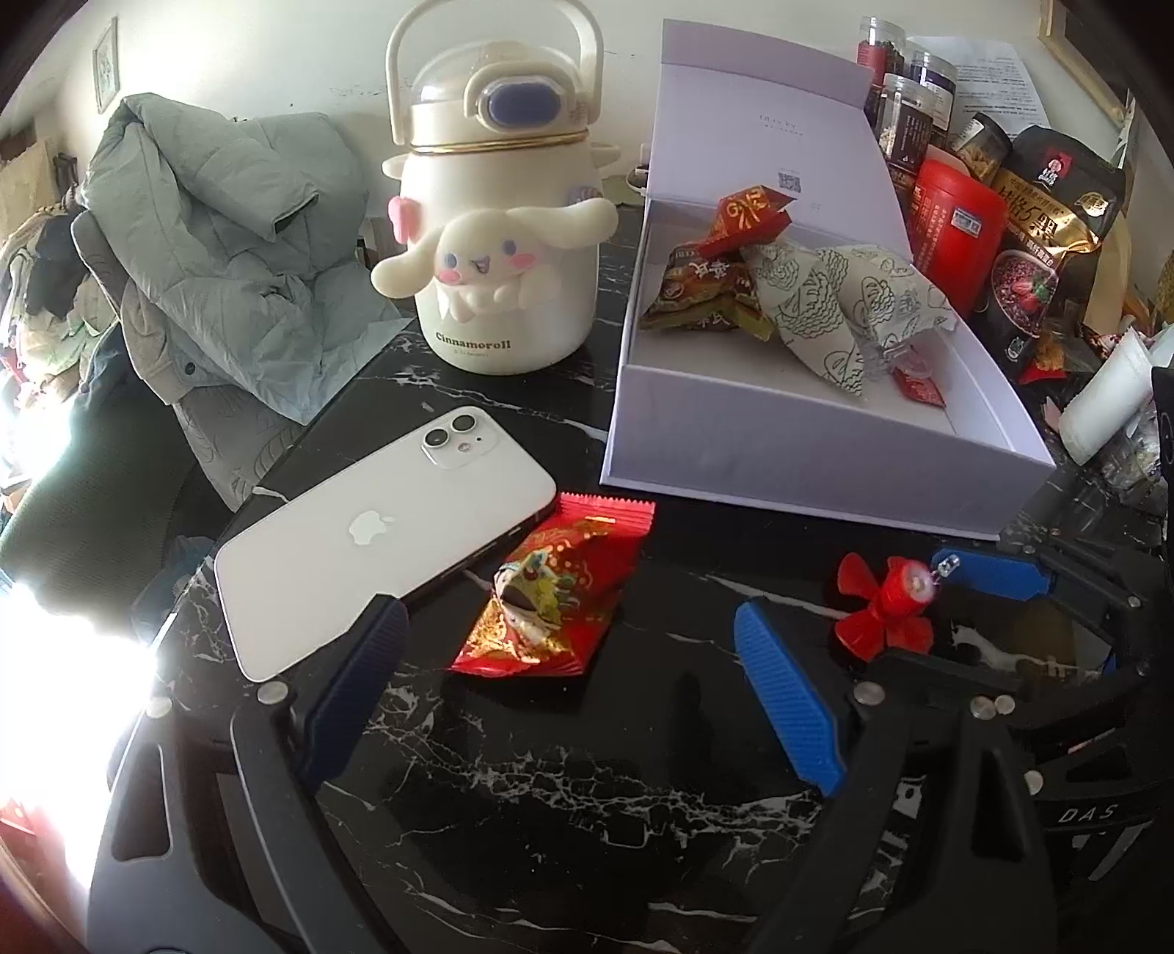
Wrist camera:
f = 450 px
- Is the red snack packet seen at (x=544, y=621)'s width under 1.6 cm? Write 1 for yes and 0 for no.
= 0
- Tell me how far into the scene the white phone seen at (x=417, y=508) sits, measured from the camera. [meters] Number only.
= 0.170
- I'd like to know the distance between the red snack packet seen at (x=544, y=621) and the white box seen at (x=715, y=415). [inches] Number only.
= 3.5
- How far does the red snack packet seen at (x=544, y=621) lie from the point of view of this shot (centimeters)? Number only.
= 12.5
